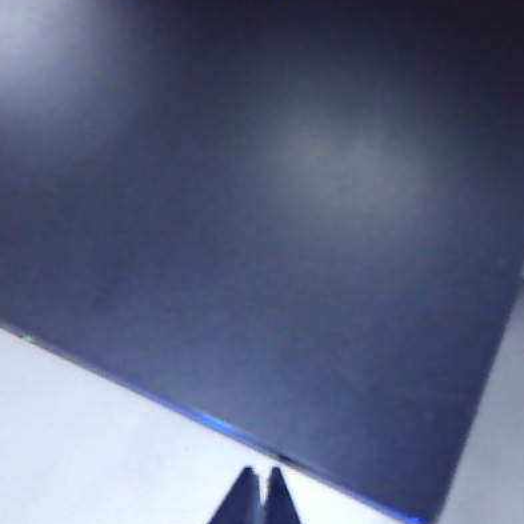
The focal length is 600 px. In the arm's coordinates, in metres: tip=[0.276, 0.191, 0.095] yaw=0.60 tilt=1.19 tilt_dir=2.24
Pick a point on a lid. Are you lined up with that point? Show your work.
Lid: pixel (282, 187)
Spot straight below the gripper: (260, 475)
Offset right in the image ≈ 0.004 m
Offset up in the image ≈ 0.048 m
Image right, in the arm's axes = (cos(yaw), sin(yaw)) = (cos(0.60), sin(0.60)) = (0.825, 0.565)
Image up, in the arm's axes = (-sin(yaw), cos(yaw)) = (-0.565, 0.825)
Move = offset right · image right + offset up · image up = 0.004 · (0.825, 0.565) + 0.048 · (-0.565, 0.825) = (-0.024, 0.042) m
New position = tip + move = (0.276, 0.191) + (-0.024, 0.042) = (0.252, 0.233) m
Length of the move = √((-0.024)² + 0.042²) = 0.048 m
Lined up (within 0.02 m)? 0.048 ≥ 0.02, so no
